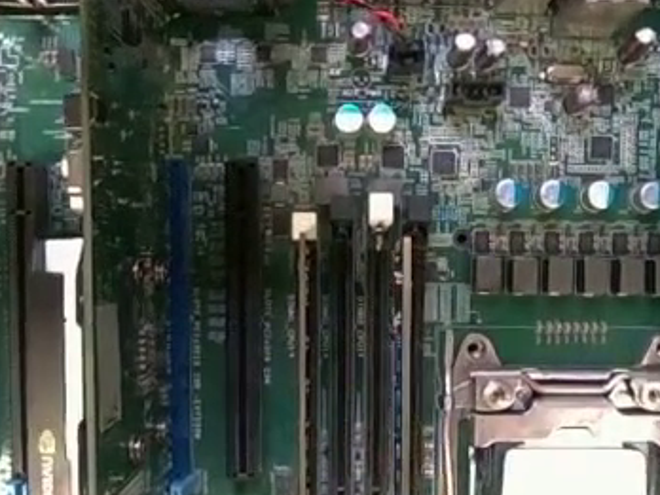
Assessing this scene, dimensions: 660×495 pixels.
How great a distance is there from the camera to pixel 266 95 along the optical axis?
0.725ft

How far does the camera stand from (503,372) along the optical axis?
0.702 ft

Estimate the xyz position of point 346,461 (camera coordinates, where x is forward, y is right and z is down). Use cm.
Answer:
(21.2, 0.5, 6.2)

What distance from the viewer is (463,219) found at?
0.718ft

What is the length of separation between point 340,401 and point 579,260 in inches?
3.14

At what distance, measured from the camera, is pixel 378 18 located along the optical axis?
219 millimetres

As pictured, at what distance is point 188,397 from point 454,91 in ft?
0.38

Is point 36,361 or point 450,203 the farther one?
point 450,203

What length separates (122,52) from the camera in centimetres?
16.9

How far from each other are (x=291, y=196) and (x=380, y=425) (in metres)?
0.07

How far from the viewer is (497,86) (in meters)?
0.21

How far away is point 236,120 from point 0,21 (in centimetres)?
7.3

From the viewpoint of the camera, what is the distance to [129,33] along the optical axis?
0.17m

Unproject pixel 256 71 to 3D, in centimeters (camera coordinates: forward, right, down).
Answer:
(22.1, -2.1, -5.0)

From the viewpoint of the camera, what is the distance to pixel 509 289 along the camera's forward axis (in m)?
0.21

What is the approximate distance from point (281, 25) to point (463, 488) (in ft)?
0.47

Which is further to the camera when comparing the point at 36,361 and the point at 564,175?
the point at 564,175

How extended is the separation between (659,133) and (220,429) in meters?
0.15

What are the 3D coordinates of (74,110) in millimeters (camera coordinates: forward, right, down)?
(156, -52, -28)

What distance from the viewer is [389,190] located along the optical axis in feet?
0.71

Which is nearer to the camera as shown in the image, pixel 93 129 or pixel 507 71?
pixel 93 129
